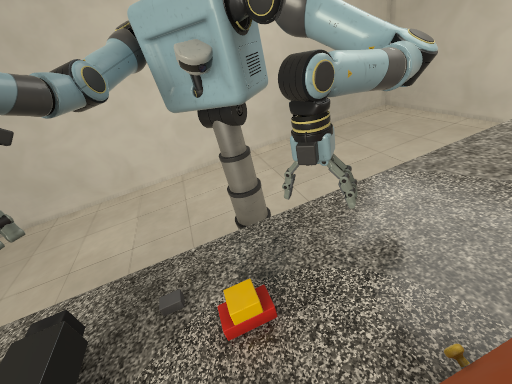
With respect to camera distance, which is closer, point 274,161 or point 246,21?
point 246,21

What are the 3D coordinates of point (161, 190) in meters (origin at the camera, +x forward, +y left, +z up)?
(2.821, 1.121, 0.018)

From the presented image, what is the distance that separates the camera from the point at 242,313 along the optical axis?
36.8 centimetres

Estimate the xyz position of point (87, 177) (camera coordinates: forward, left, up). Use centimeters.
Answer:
(273.3, 193.5, 16.7)

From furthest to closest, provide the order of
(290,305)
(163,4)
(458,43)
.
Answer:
(458,43), (163,4), (290,305)

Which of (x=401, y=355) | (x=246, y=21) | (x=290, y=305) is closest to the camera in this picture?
(x=401, y=355)

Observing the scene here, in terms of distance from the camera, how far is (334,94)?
1.250 feet

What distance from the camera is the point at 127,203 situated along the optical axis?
8.955 feet

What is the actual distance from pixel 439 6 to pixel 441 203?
3.211m

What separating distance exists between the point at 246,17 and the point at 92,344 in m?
0.798

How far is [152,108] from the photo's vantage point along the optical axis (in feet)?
8.676

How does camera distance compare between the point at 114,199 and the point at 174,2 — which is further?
the point at 114,199

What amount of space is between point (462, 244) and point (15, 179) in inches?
141.41

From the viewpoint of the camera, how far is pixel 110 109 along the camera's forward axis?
8.269 feet

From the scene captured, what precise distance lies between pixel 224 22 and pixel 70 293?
2.039m

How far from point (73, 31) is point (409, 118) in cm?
372.7

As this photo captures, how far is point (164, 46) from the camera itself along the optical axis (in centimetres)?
67.9

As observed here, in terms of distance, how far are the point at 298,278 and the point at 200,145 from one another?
9.059 feet

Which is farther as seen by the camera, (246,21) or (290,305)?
(246,21)

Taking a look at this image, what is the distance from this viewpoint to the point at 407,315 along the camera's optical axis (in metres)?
0.361

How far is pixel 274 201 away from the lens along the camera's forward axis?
6.931 feet

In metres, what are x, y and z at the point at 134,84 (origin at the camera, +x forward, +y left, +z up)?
(2.494, 1.273, 1.127)

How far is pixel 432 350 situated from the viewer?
0.319 metres
